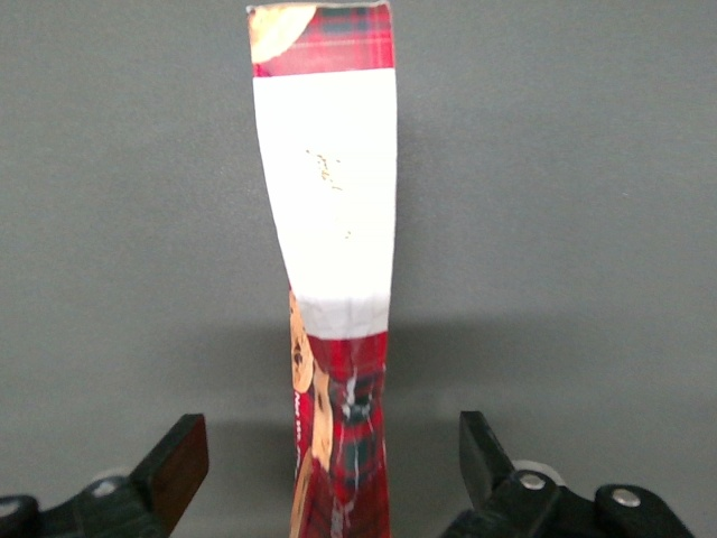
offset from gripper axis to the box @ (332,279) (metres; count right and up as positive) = [0.004, 0.057]
